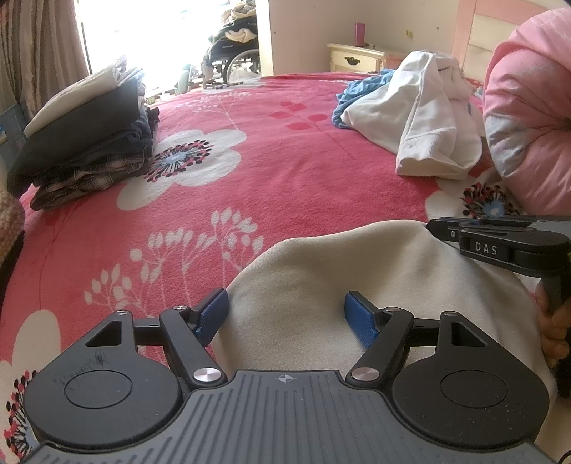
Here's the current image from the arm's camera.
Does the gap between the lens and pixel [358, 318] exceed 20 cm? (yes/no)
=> No
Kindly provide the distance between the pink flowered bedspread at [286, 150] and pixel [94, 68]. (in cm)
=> It's about 242.5 cm.
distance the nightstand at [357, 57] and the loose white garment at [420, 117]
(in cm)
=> 115.8 cm
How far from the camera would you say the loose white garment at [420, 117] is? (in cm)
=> Roughly 35.2 cm.
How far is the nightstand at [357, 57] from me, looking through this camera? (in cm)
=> 118.2 cm, roughly.
